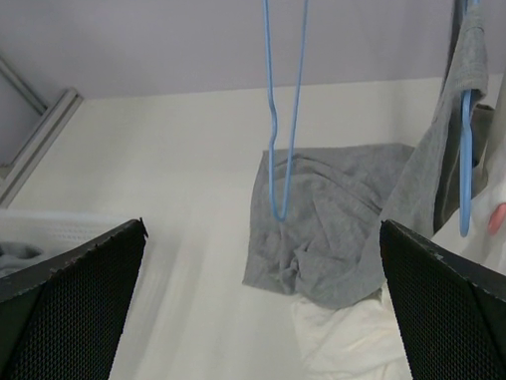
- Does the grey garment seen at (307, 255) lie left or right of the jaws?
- right
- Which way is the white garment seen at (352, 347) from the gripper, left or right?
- right
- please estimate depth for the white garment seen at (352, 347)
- 442 millimetres
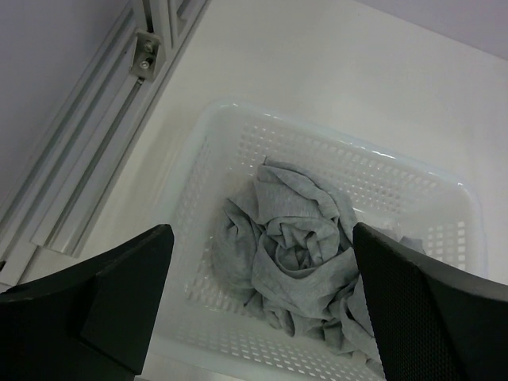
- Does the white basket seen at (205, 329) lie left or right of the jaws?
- left
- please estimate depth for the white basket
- 313 millimetres
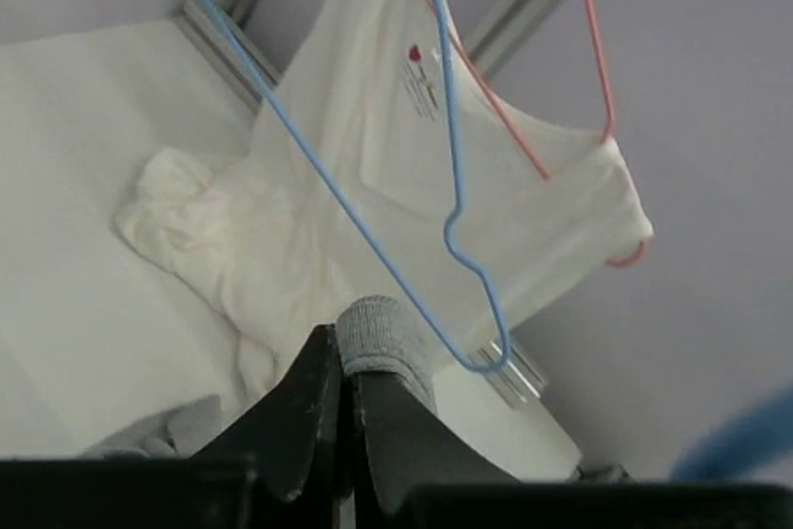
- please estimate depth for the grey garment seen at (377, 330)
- 129 millimetres
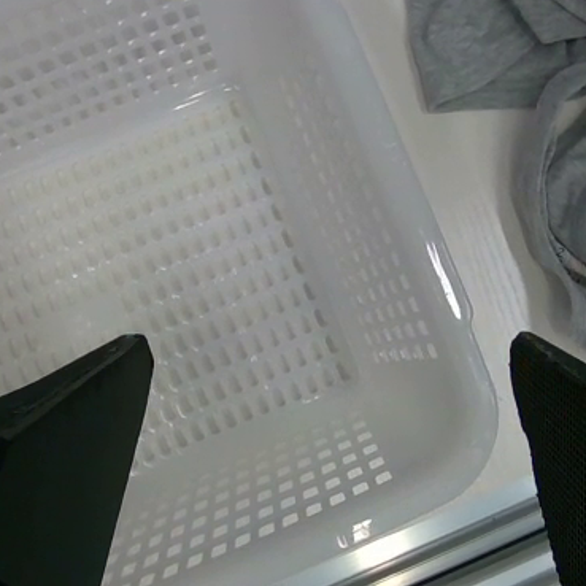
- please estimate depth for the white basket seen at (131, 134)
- 349 millimetres
